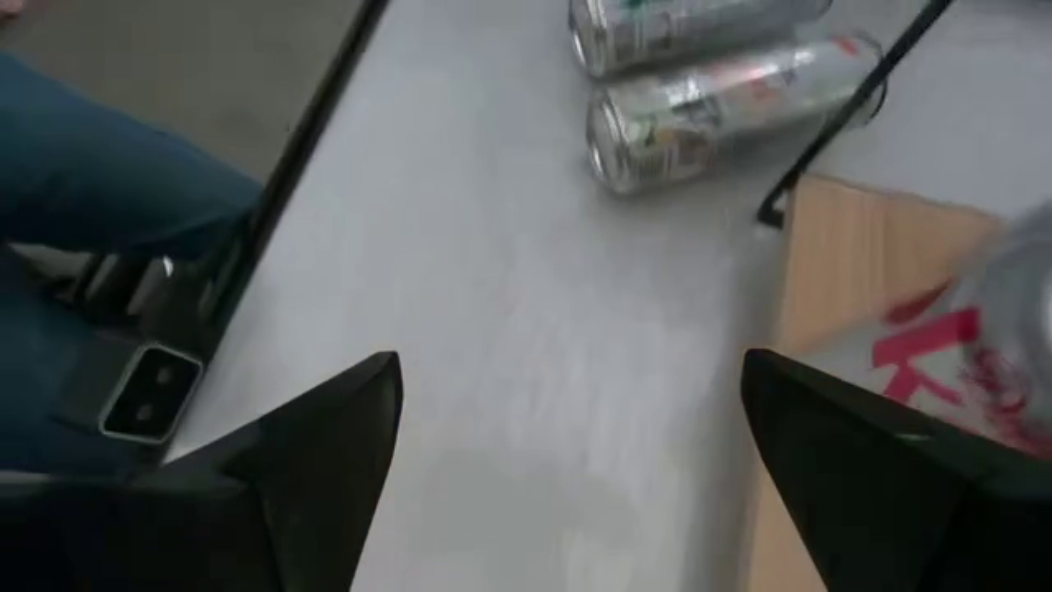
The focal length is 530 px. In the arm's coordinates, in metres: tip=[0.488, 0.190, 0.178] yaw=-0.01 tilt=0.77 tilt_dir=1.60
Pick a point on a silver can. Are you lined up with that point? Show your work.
Silver can: pixel (669, 120)
Where the gripper would land if lowered vertically: (555, 472)
Error right in the picture ≈ 0.060 m
Error up in the picture ≈ 0.165 m
Picture right, in the arm's axes = (cos(yaw), sin(yaw)) = (cos(-0.01), sin(-0.01)) = (1.000, -0.010)
Picture up, in the arm's axes = (-sin(yaw), cos(yaw)) = (0.010, 1.000)
Move = error right * picture right + error up * picture up = 0.060 * (1.000, -0.010) + 0.165 * (0.010, 1.000) = (0.062, 0.164) m
New position = tip + move = (0.488, 0.190) + (0.062, 0.164) = (0.550, 0.354) m
Length of the move = sqrt(0.062^2 + 0.164^2) = 0.175 m
Lined up (within 0.02 m)? 0.175 >= 0.02, so no
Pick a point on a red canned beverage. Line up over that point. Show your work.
Red canned beverage: pixel (950, 354)
Where the gripper would land if lowered vertically: (555, 472)
Error right in the picture ≈ 0.111 m
Error up in the picture ≈ 0.019 m
Picture right, in the arm's axes = (cos(yaw), sin(yaw)) = (cos(-0.01), sin(-0.01)) = (1.000, -0.010)
Picture up, in the arm's axes = (-sin(yaw), cos(yaw)) = (0.010, 1.000)
Move = error right * picture right + error up * picture up = 0.111 * (1.000, -0.010) + 0.019 * (0.010, 1.000) = (0.111, 0.018) m
New position = tip + move = (0.488, 0.190) + (0.111, 0.018) = (0.599, 0.208) m
Length of the move = sqrt(0.111^2 + 0.018^2) = 0.112 m
Lined up before moving (within 0.02 m)? 0.112 >= 0.02, so no
